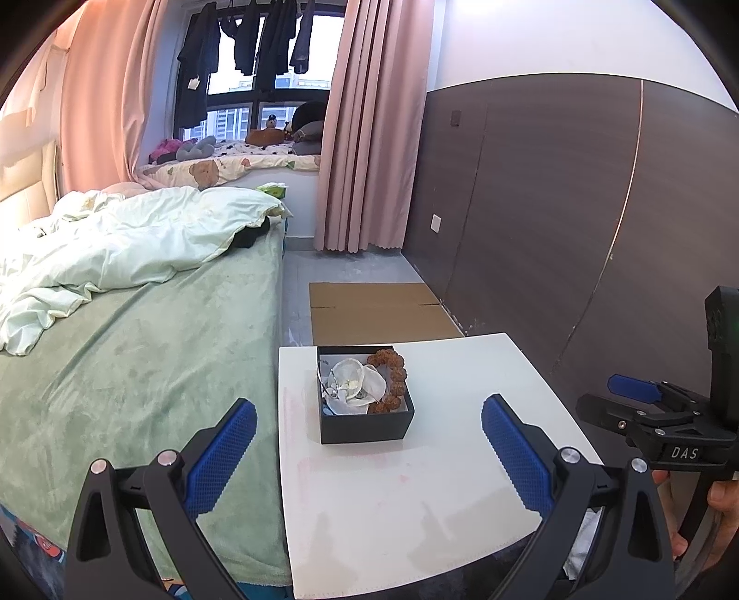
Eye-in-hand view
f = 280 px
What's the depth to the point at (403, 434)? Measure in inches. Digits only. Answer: 13.0
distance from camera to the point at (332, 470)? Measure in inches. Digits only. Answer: 11.4
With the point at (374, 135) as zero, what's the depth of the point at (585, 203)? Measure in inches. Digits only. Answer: -32.5
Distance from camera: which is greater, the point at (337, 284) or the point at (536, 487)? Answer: point at (337, 284)
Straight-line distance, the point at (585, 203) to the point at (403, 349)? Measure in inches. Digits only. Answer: 28.0
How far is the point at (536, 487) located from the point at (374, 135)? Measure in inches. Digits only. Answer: 69.7
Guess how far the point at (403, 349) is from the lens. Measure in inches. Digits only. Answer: 19.2
